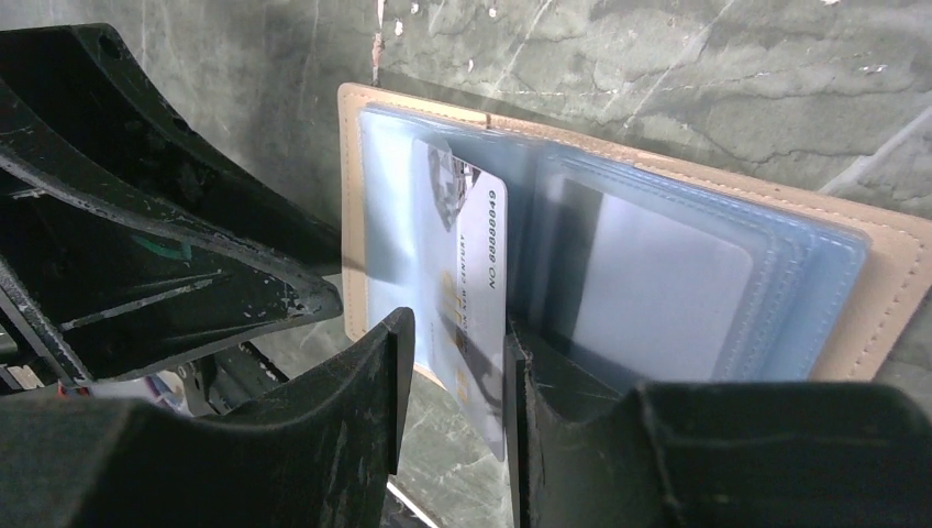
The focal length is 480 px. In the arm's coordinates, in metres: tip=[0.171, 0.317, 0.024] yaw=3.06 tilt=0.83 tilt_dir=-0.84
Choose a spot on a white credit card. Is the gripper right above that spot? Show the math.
White credit card: pixel (464, 220)
Going straight down, the gripper lands at: (456, 321)
Error right in the picture ≈ 0.009 m
Error up in the picture ≈ 0.035 m
Picture right, in the arm's axes = (cos(yaw), sin(yaw)) = (cos(3.06), sin(3.06)) = (-0.997, 0.082)
Picture up, in the arm's axes = (-sin(yaw), cos(yaw)) = (-0.082, -0.997)
Move = error right * picture right + error up * picture up = 0.009 * (-0.997, 0.082) + 0.035 * (-0.082, -0.997) = (-0.012, -0.034) m
Target = tip + move = (0.171, 0.317) + (-0.012, -0.034) = (0.159, 0.283) m
Distance to move = sqrt((-0.012)^2 + (-0.034)^2) = 0.036 m
Lined up (within 0.02 m)? 0.036 >= 0.02, so no
